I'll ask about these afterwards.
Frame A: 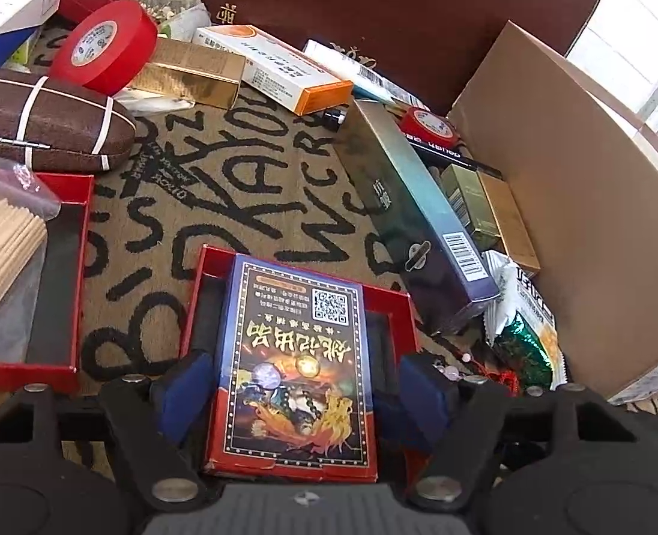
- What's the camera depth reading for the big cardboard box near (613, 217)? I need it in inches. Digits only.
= 8.8
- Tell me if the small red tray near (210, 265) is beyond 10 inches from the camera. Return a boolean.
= false
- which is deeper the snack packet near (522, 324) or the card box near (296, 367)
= snack packet
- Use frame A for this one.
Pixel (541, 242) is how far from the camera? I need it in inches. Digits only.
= 10.9
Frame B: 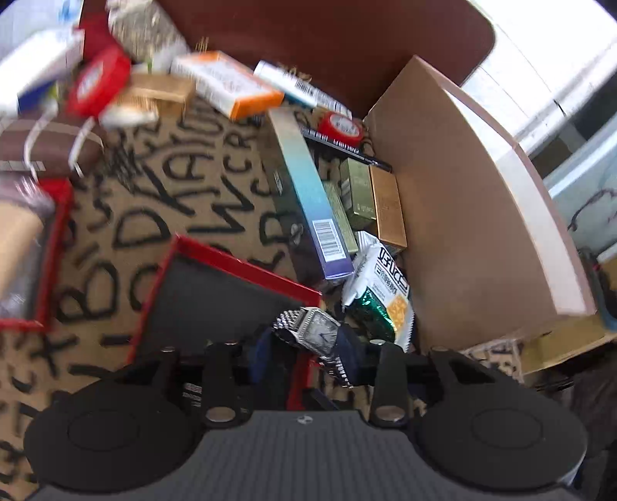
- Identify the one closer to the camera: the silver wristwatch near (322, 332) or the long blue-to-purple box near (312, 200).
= silver wristwatch
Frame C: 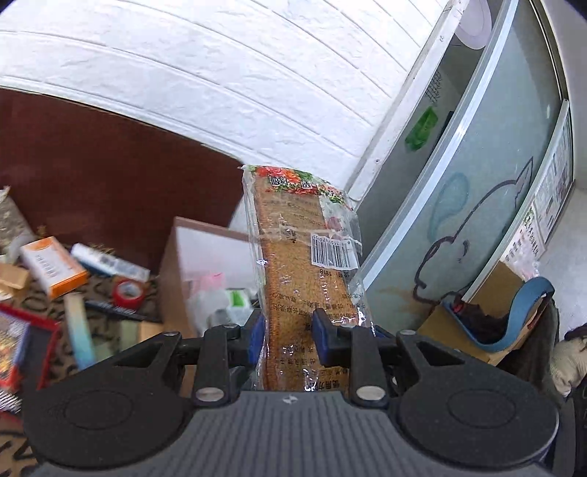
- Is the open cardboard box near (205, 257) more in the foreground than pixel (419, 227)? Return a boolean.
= true
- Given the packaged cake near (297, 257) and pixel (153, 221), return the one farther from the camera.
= pixel (153, 221)
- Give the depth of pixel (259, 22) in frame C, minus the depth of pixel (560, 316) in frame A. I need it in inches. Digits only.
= 1.9
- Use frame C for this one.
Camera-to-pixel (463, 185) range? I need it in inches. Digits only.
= 24.9
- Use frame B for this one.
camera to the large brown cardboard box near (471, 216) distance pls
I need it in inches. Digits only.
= 7.0
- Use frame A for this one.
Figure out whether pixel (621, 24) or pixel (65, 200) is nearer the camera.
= pixel (65, 200)
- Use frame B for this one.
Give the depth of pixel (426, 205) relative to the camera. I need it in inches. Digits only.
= 8.7
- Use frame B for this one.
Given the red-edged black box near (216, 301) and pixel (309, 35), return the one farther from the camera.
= pixel (309, 35)
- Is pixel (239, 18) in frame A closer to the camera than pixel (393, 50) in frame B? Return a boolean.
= false
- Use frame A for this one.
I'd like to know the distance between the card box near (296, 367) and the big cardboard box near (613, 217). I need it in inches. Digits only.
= 7.9
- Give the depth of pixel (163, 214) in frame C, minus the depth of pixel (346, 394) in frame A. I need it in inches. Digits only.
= 8.4
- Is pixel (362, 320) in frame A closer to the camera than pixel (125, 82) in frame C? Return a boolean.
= true
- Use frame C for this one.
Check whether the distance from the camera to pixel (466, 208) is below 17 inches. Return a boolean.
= false
